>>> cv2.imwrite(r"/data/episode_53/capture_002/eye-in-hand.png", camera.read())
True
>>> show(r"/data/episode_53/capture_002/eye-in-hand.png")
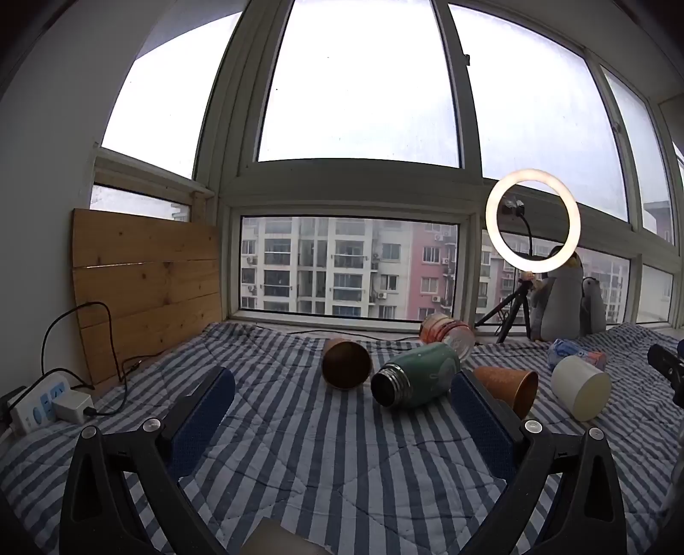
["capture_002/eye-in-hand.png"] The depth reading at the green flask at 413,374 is 11.9 in.
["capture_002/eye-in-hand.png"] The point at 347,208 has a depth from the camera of 26.7 in.
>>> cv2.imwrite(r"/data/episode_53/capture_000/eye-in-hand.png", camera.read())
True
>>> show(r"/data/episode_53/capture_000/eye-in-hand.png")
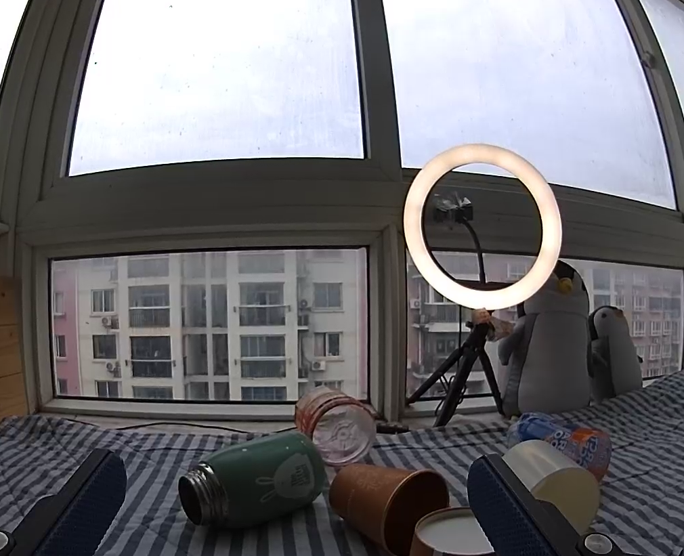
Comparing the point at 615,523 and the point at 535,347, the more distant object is the point at 535,347.
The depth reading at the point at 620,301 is 33.3 in.
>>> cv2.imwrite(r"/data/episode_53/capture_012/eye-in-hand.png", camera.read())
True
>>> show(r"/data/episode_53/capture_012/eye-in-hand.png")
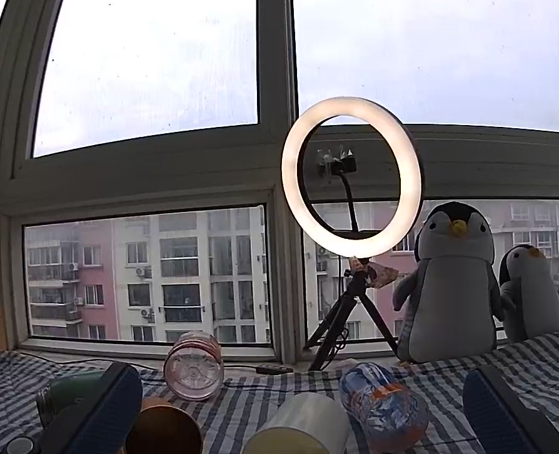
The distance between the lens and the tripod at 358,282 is 24.8 in.
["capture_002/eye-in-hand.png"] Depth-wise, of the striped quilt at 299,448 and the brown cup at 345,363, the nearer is the striped quilt.
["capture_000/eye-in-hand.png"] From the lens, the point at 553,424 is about 16.2 in away.
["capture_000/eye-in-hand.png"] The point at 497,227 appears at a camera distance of 28.5 in.
